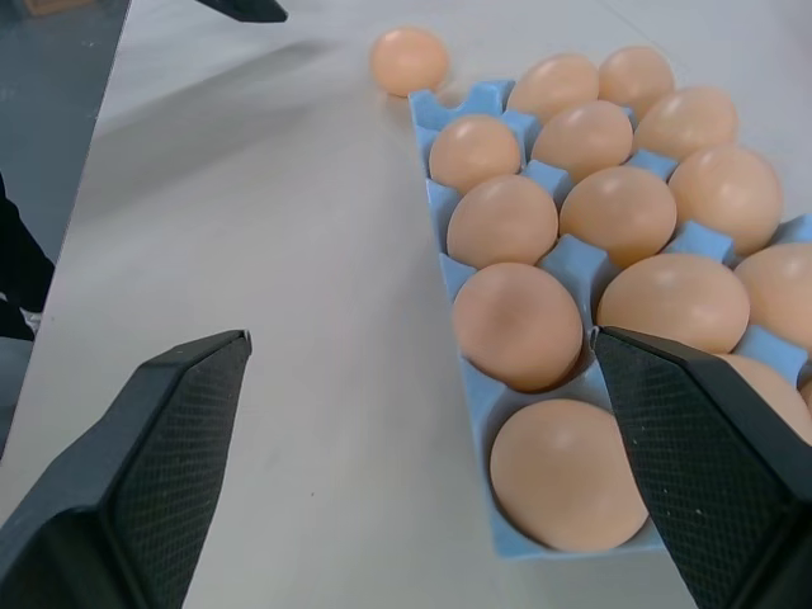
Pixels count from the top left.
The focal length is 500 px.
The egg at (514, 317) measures 1.7 inches across.
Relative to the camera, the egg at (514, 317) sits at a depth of 5.9 inches.
